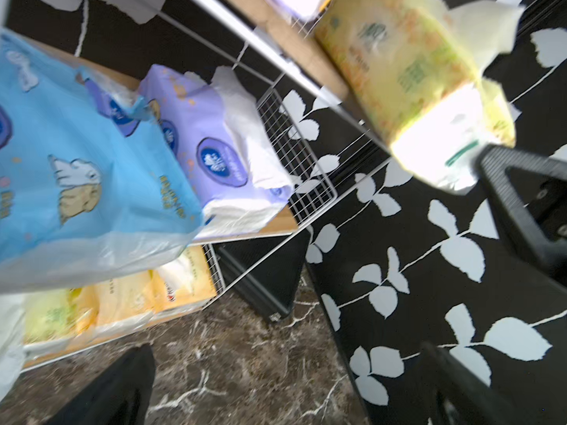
Of the two, point [433, 332] and point [283, 400], the farther is point [433, 332].
The range from the camera to point [401, 7] is 5.3 inches.
Point [324, 165] appears at a camera distance of 31.4 inches.
Comparing how far point [312, 132] and point [126, 385] are from the camera, the farther is point [312, 132].
From where the picture was taken, point [206, 50] is about 16.3 inches away.
The estimated distance from point [283, 400] to point [206, 50] is 23.2 inches.
